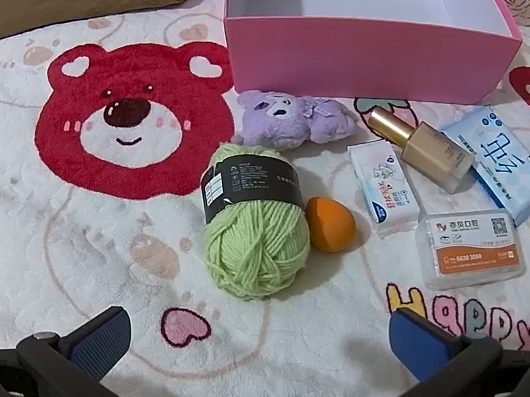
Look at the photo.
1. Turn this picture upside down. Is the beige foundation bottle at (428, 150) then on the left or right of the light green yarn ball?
Left
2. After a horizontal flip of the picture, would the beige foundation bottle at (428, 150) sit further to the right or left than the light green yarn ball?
Left
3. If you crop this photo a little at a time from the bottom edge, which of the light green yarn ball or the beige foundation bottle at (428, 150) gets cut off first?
The light green yarn ball
